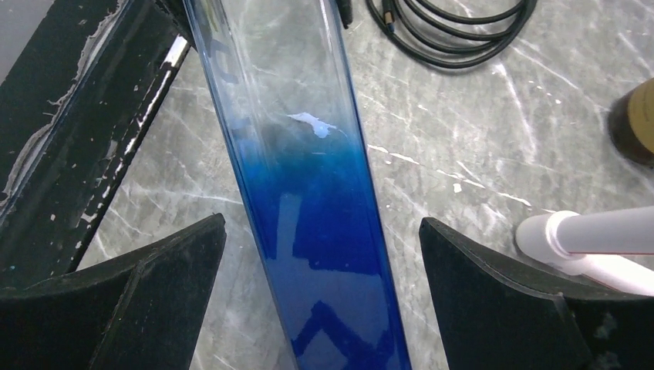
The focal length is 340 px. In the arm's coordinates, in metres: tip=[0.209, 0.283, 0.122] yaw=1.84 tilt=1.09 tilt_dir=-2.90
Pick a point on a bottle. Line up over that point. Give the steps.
Bottle: at (632, 109)
Where the gripper would land: (320, 225)
Error right in the image ~ 0.256 m
Error up in the image ~ 0.106 m
Image right, in the arm's axes = (cos(yaw), sin(yaw)) = (cos(1.84), sin(1.84)) = (-0.266, 0.964)
Image up, in the arm's axes = (-sin(yaw), cos(yaw)) = (-0.964, -0.266)
Move = error right * image right + error up * image up = 0.256 * (-0.266, 0.964) + 0.106 * (-0.964, -0.266) = (-0.170, 0.219) m
Target = tip + move = (0.209, 0.283) + (-0.170, 0.219) = (0.039, 0.502) m
Distance to move = sqrt((-0.170)**2 + 0.219**2) = 0.277 m
Lined up before moving (within 0.02 m)? 0.277 >= 0.02, so no
